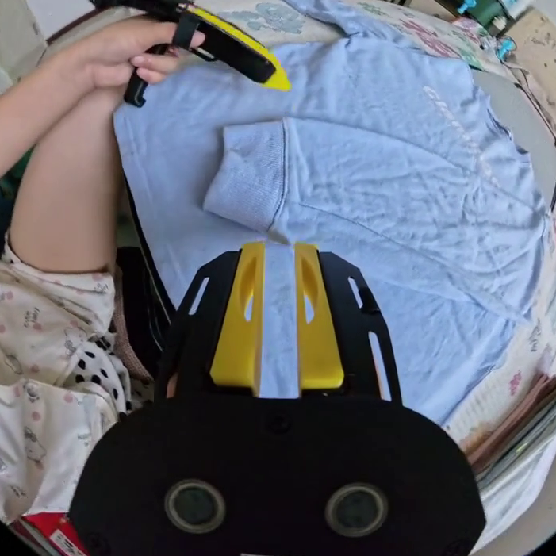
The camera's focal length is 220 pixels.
Q1. For this image, determine the depth of point (328, 291). (in m)
A1. 0.091

Q2. Does point (331, 326) appear closer to the camera than point (140, 212) in this picture? True or false?
A2. True.

Q3. Does the camera see point (189, 276) from a shorter distance than point (364, 354)? True or false?
A3. False.

